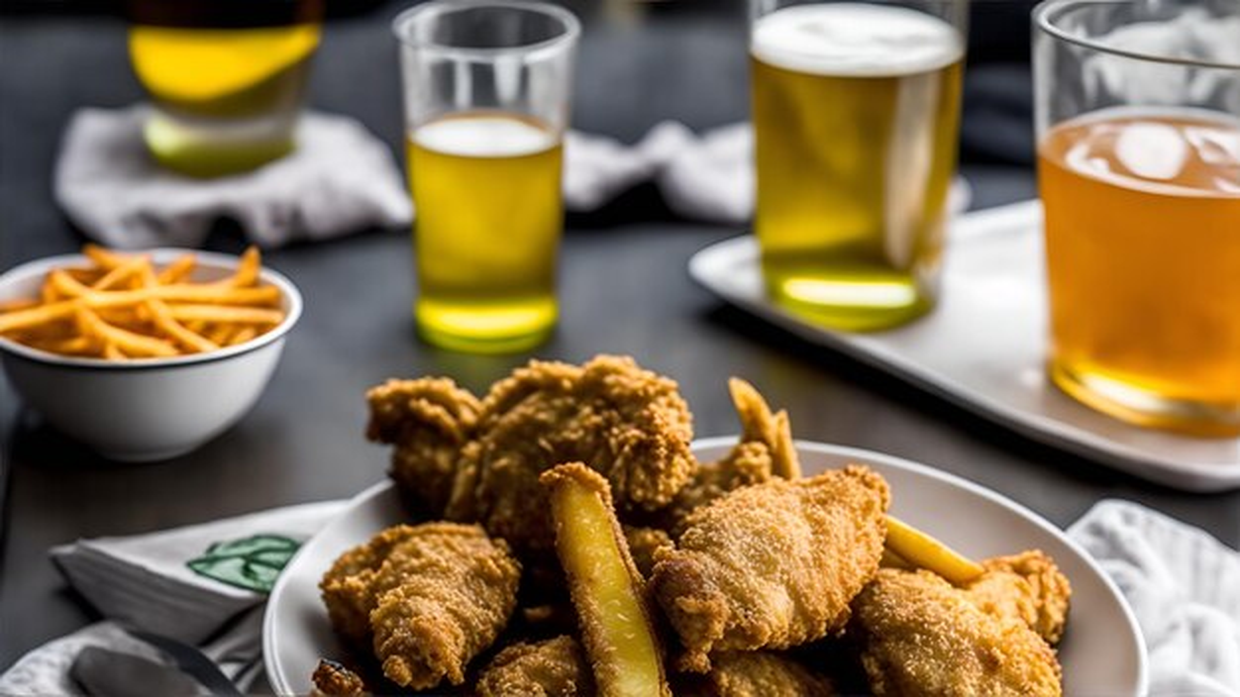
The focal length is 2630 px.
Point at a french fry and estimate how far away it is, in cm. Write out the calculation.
Pixel: (121, 337)
Edge pixels: (78, 317), (175, 355)
Span in pixels = sqrt((175 - 78)**2 + (355 - 317)**2) = 104 px
Physical span ~ 4.0 cm
Distance from the camera = focal length * physical span / span in pixels = 2630 * 4.0 / 104 = 101.2 cm
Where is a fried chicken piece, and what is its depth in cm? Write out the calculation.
Pixel: (571, 430)
Edge pixels: (454, 484), (686, 404)
Span in pixels = sqrt((686 - 454)**2 + (484 - 404)**2) = 245 px
Physical span ~ 8.3 cm
Distance from the camera = focal length * physical span / span in pixels = 2630 * 8.3 / 245 = 89.1 cm
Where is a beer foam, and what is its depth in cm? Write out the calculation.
Pixel: (484, 137)
Edge pixels: (414, 135), (555, 139)
Span in pixels = sqrt((555 - 414)**2 + (139 - 135)**2) = 141 px
Physical span ~ 6.0 cm
Distance from the camera = focal length * physical span / span in pixels = 2630 * 6.0 / 141 = 111.9 cm
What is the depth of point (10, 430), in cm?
106.8
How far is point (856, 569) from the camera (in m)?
0.840
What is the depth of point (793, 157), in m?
1.121
